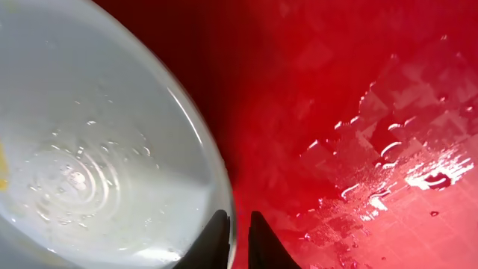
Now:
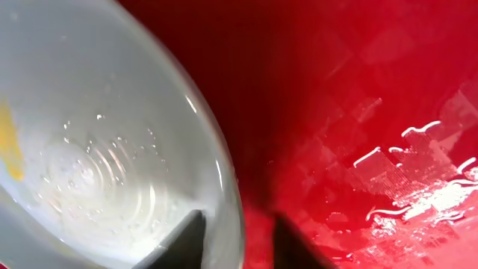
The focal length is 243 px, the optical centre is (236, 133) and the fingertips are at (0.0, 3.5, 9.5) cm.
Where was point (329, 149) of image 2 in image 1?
[278, 143]
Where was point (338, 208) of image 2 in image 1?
[292, 195]
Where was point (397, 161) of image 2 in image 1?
[333, 149]
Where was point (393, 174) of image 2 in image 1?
[331, 161]
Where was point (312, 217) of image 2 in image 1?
[272, 205]
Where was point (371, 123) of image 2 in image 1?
[308, 120]
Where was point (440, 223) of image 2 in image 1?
[372, 199]
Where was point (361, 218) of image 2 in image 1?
[311, 201]
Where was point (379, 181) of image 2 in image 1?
[321, 168]
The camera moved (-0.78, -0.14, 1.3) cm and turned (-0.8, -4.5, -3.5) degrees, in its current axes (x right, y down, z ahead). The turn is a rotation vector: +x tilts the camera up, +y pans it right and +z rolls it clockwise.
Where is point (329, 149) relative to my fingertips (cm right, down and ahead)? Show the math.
In image 1: (278, 143)
Lens distortion: small
Corrected for the turn = (278, 143) rotated by (0.8, 4.5, 3.5) degrees = (297, 143)
Shift in x = 297 - 329 = -32 px
Pixels from centre = 297 - 236 = 61 px
Depth = (focal length * move right - pixels from centre * move ahead) / shift = (243 * (-0.78) - 61 * 1.3) / (-32) = (-189.54 - 79.3) / (-32) = -268.84 / (-32) = 8.4 cm
Right of the camera = (x - centre x) * depth / focal length = (329 - 236) * 8.4 / 243 = 3.2 cm
Down from the camera = (y - centre y) * depth / focal length = (149 - 133) * 8.4 / 243 = 0.6 cm
From the fingertips = (right, down, depth) - fingertips = (3.2, 0.6, 8.4) - (0.0, 3.5, 9.5) = (3.2, -2.9, -1.1) cm
Is that point where the fingertips would close? no
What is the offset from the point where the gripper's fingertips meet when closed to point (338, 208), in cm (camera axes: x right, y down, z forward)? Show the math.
In image 1: (292, 195)
Lens distortion: small
Corrected for the turn = (292, 195) rotated by (0.8, 4.5, 3.5) degrees = (308, 197)
Shift in x = 308 - 338 = -30 px
Pixels from centre = 308 - 236 = 72 px
Depth = (focal length * move right - pixels from centre * move ahead) / shift = (243 * (-0.78) - 72 * 1.3) / (-30) = (-189.54 - 93.6) / (-30) = -283.14 / (-30) = 9.4 cm
Right of the camera = (x - centre x) * depth / focal length = (338 - 236) * 9.4 / 243 = 3.9 cm
Down from the camera = (y - centre y) * depth / focal length = (208 - 133) * 9.4 / 243 = 2.9 cm
From the fingertips = (right, down, depth) - fingertips = (3.9, 2.9, 9.4) - (0.0, 3.5, 9.5) = (3.9, -0.6, -0.1) cm
Is that point where the fingertips would close? maybe
